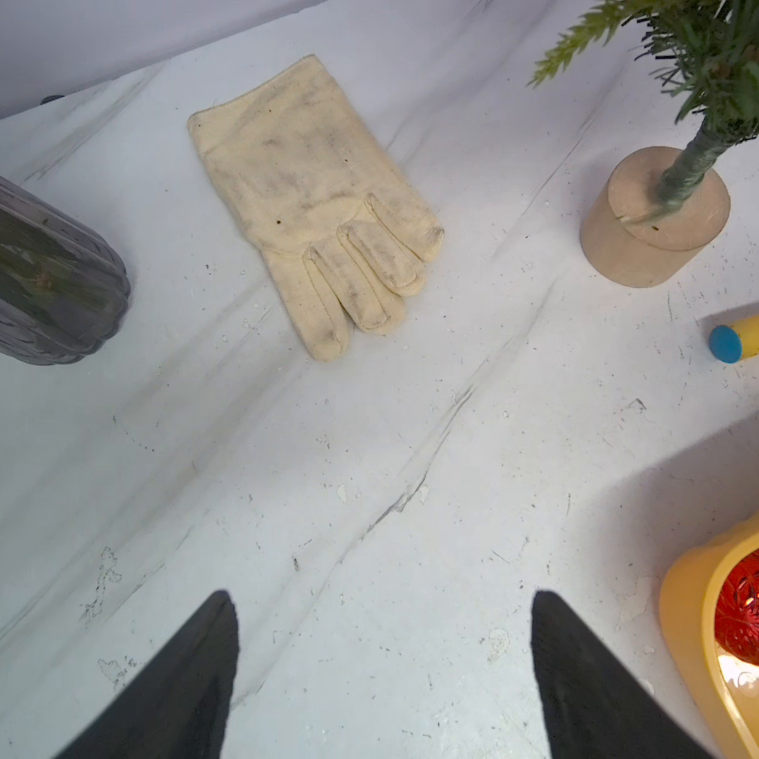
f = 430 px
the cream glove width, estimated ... 12.9 cm
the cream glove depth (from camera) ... 33.6 cm
